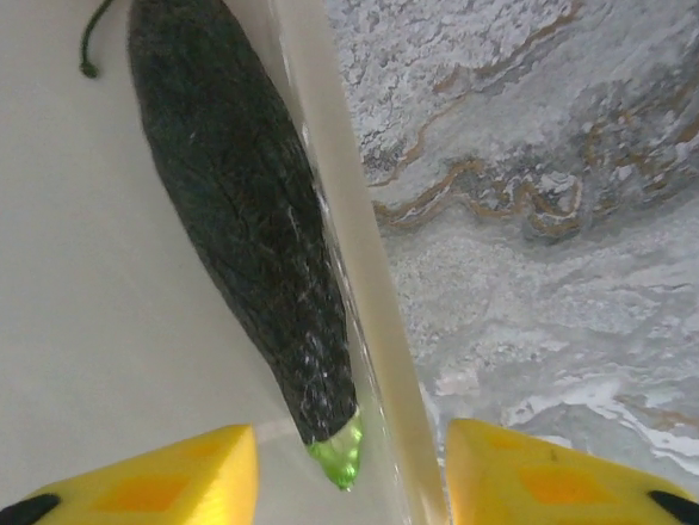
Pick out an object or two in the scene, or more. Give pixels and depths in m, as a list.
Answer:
- dark vegetable [245,220]: 0.120 m

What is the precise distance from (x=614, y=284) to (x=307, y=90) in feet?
0.412

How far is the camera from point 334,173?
0.494ft

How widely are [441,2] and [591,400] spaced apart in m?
0.150

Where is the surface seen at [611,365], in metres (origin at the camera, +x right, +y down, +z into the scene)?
(0.098, 0.039, 0.172)

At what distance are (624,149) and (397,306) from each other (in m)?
0.091

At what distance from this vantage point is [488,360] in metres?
0.169

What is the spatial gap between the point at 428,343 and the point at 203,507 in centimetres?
11.6

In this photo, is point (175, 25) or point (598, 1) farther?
point (598, 1)

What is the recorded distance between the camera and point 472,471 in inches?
2.82

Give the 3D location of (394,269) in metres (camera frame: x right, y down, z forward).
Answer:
(0.015, 0.002, 0.159)

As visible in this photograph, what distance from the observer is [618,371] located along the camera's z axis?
173 mm

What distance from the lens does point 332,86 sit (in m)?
0.144

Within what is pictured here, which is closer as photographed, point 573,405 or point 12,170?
point 12,170

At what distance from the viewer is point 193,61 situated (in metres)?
0.115

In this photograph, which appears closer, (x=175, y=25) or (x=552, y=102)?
(x=175, y=25)

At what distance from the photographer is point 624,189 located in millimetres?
157

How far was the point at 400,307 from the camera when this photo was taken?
0.163 m
